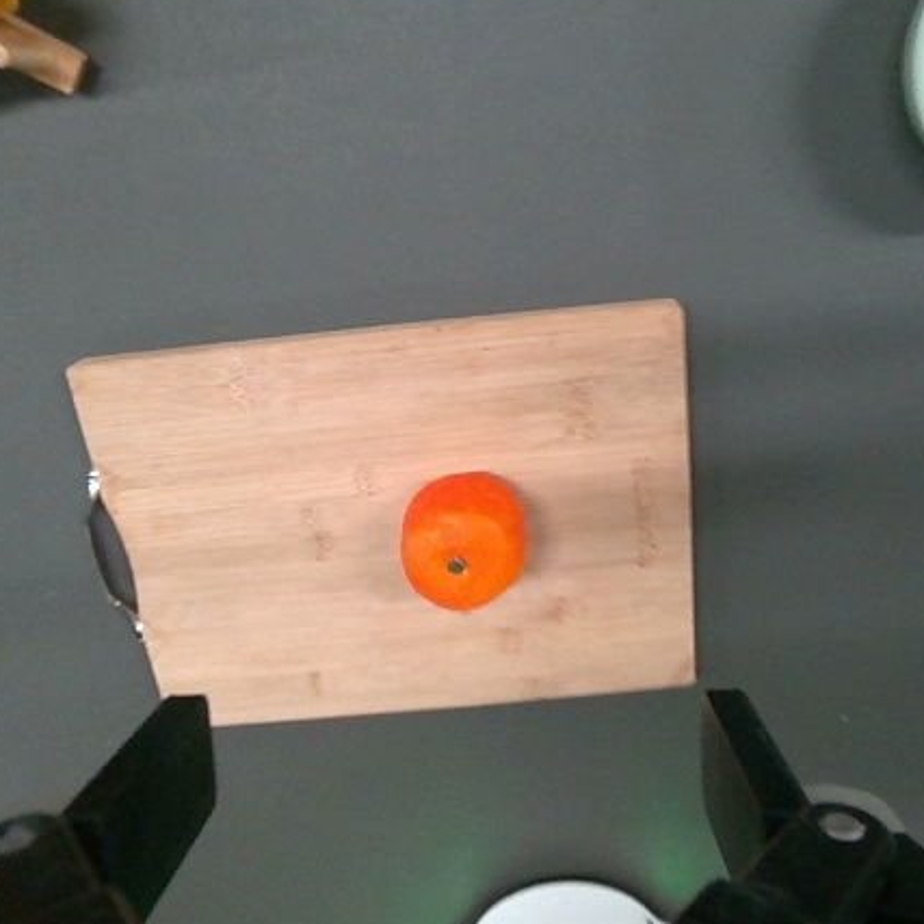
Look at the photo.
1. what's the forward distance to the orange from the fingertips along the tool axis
0.259 m
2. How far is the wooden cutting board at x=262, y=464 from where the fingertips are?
0.333 m
